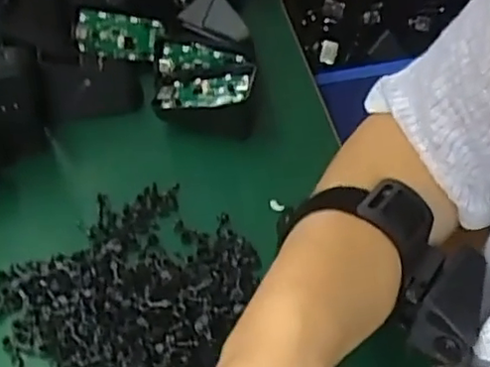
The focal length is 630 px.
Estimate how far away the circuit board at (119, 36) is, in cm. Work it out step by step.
Endpoints: (73, 30), (162, 42)
Physical size ≈ 6.5 cm
Apparent size = √((162 − 73)² + (42 − 30)²) = 90 px
Distance = focal length × physical size / apparent size = 630 × 6.5 / 90 = 45.5 cm
